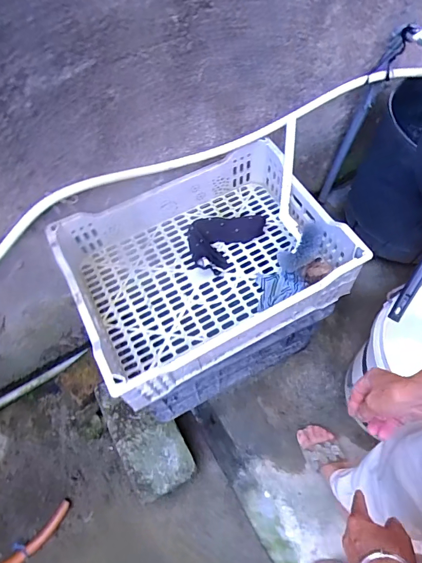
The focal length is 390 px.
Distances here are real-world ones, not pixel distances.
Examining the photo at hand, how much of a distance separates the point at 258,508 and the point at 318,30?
1.114m

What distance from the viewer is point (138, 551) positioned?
107.2 cm

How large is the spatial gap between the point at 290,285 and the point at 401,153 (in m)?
0.439

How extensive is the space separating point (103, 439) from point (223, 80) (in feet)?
3.408

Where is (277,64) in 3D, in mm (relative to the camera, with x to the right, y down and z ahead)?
(136, -444, 792)

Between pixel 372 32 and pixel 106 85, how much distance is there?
2.034ft

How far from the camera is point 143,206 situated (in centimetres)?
87.6

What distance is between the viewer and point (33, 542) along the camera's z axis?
1.067 metres

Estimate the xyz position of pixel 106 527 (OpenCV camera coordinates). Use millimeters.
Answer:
(-295, 692, 1088)

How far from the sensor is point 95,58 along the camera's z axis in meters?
0.593

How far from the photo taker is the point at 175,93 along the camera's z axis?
0.715m

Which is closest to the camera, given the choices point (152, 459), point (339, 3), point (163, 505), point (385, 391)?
point (385, 391)

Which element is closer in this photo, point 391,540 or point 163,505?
point 391,540

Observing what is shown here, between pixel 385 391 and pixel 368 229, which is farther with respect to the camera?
pixel 368 229

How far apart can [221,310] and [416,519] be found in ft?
1.603

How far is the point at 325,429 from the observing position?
39.85 inches

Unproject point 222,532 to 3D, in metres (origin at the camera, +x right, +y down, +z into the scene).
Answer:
(0.031, 0.711, 1.098)

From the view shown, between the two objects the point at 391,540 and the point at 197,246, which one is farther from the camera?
the point at 197,246

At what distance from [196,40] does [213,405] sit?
0.864 m

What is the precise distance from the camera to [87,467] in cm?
115.8

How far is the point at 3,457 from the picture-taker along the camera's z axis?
3.873ft

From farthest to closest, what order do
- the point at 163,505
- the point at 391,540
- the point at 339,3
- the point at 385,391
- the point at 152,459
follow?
the point at 163,505 > the point at 152,459 > the point at 339,3 > the point at 385,391 > the point at 391,540

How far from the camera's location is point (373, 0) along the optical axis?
788 millimetres
